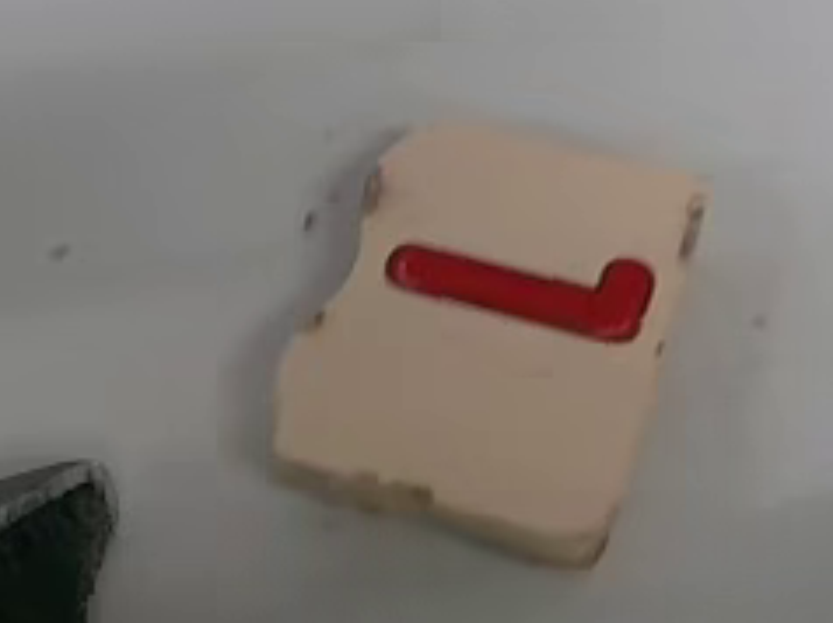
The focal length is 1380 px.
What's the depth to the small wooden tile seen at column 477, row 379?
10.8 cm
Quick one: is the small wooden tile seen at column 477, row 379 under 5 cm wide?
yep
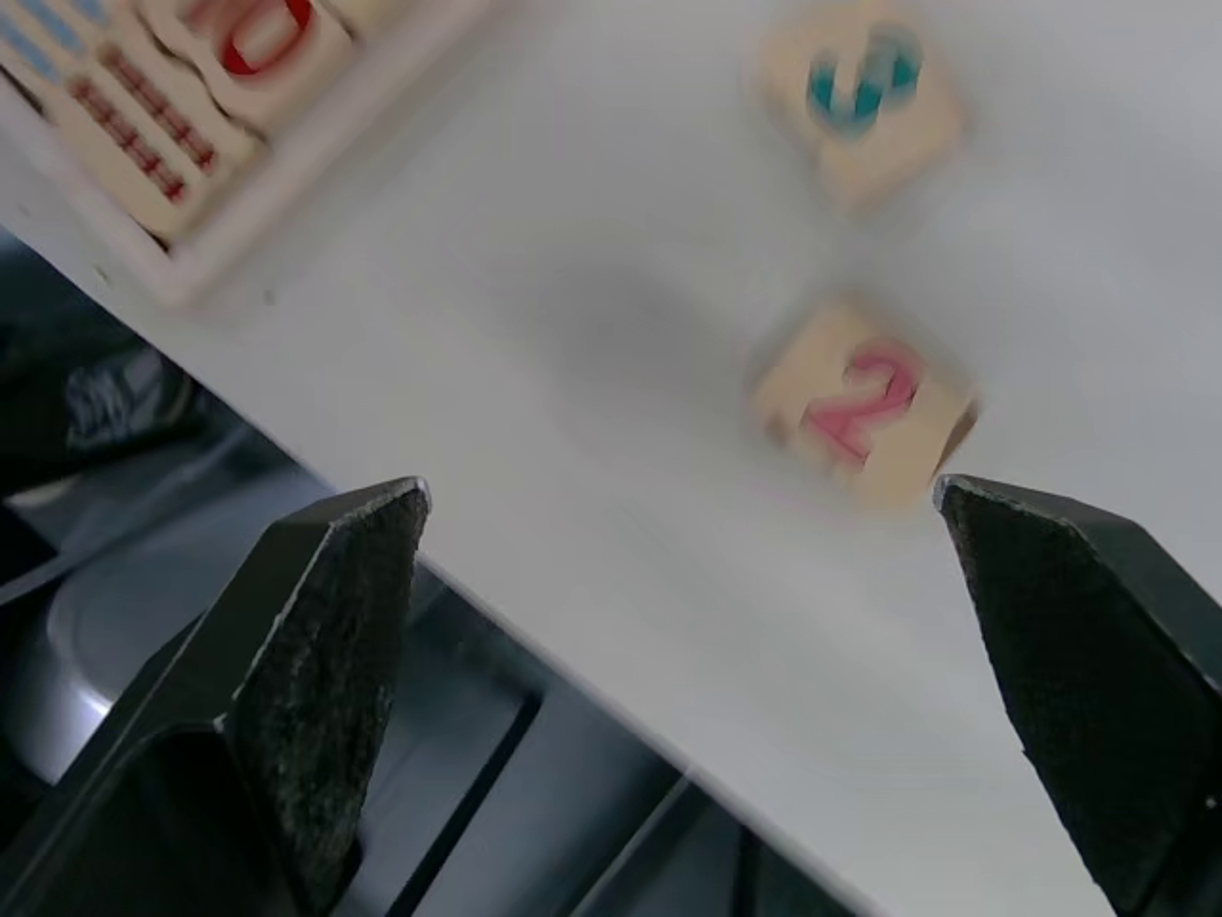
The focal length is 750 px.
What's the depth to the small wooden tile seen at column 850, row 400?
14.1 cm
